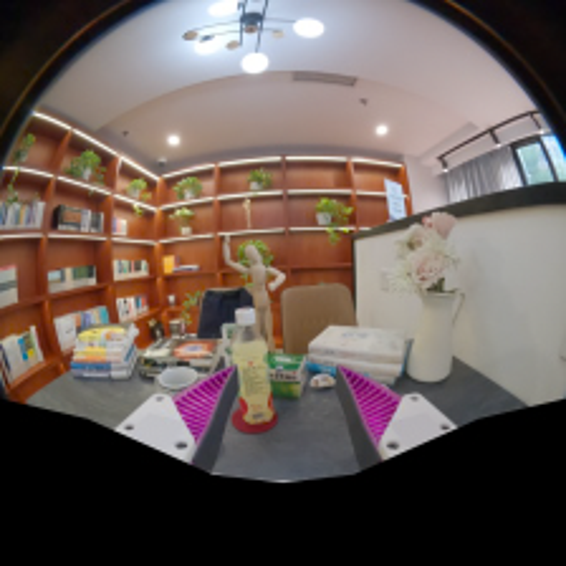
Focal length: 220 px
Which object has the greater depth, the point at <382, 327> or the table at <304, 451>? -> The farther one is the point at <382, 327>.
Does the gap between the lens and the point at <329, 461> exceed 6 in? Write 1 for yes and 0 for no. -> 1
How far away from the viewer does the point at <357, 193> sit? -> Close to 235.5 cm.
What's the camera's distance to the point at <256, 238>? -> Depth: 249.6 cm.
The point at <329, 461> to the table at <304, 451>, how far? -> It comes to 4.6 cm.
